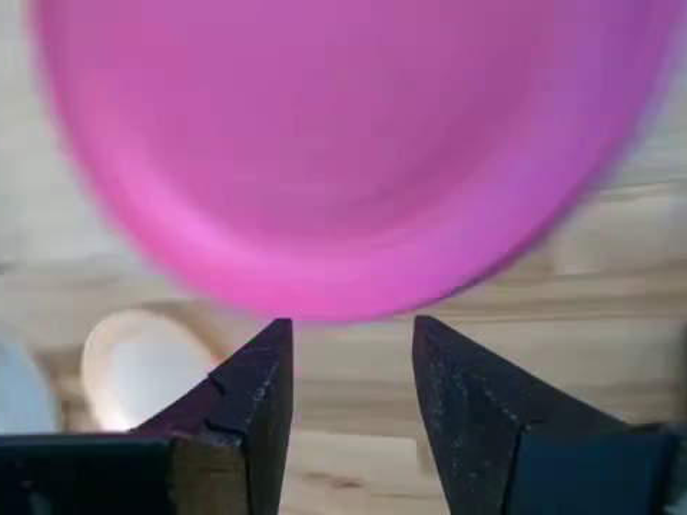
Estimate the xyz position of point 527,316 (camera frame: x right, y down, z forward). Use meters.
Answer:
(0.126, 0.041, 0.331)

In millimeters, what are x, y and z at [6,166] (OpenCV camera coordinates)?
(-197, -53, 255)

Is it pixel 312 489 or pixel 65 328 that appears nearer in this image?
pixel 312 489

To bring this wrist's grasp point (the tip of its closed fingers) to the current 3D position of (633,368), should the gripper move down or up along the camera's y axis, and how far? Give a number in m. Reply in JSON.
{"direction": "down", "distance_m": 0.054}

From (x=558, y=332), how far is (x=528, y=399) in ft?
0.938

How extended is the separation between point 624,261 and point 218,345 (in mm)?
329

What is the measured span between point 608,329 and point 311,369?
0.736 feet

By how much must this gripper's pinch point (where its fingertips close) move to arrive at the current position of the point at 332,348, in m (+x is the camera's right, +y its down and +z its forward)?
(-0.012, 0.057, 0.278)

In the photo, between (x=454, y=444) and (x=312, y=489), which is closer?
(x=454, y=444)

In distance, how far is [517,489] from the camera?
6.4 centimetres

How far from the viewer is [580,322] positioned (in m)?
0.320

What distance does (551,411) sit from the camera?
6.6 centimetres

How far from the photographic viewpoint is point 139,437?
0.036 m

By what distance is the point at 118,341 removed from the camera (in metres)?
0.469

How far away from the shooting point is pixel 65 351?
19.87 inches

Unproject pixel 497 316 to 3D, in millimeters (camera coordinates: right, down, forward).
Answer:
(108, 42, 337)

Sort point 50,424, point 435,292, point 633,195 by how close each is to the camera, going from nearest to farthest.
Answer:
1. point 435,292
2. point 633,195
3. point 50,424

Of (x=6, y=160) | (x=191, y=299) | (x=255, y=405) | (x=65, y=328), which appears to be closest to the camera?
(x=255, y=405)

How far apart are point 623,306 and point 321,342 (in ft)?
0.713

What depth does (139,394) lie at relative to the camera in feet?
1.568

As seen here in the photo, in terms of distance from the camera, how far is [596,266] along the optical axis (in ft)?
1.013

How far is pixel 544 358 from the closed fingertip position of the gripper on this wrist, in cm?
26.8

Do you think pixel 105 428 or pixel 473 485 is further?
pixel 105 428

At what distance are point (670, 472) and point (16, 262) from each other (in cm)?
33.0

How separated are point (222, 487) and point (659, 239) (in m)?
0.321

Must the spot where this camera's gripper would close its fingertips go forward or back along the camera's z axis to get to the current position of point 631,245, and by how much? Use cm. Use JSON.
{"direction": "forward", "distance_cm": 19.0}

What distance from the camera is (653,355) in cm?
31.1
